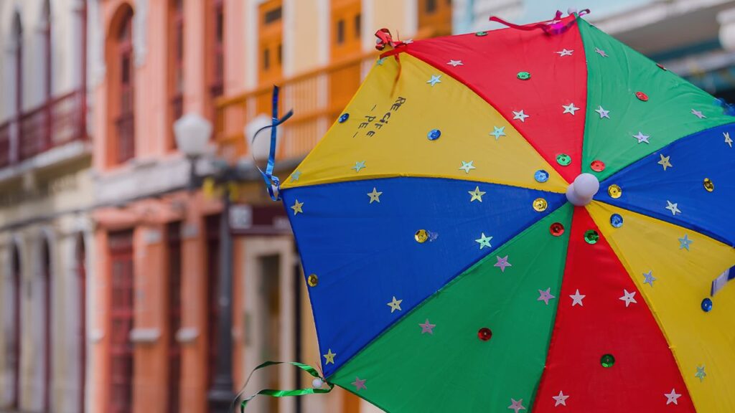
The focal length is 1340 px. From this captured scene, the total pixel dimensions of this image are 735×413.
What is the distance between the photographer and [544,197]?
312 centimetres

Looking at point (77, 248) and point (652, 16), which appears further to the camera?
point (77, 248)

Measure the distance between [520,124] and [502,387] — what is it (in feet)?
2.11

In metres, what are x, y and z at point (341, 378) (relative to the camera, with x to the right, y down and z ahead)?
(-0.07, 0.43, 3.36)

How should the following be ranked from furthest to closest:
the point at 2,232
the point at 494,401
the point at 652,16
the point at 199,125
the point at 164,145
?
the point at 2,232 → the point at 164,145 → the point at 199,125 → the point at 652,16 → the point at 494,401

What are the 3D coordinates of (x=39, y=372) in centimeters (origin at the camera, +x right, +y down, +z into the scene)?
(-536, 271, 2181)

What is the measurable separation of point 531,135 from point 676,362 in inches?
25.6

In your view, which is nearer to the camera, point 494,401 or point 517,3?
point 494,401

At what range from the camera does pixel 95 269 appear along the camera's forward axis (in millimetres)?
19391

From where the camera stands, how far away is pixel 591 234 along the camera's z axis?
3.12 metres

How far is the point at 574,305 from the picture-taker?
3.15 metres

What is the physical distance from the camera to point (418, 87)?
351 cm

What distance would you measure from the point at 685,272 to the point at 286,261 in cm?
1138

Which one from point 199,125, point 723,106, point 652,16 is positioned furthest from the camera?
point 199,125

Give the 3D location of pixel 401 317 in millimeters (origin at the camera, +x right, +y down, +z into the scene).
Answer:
(83, 272, 3264)

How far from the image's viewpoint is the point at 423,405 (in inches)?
128

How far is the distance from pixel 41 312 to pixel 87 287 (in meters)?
2.46

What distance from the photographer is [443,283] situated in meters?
3.21

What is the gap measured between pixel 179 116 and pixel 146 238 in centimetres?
172

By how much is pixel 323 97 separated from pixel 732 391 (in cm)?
1027

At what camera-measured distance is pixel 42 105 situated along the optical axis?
21.5 metres

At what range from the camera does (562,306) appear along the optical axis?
3.14 metres
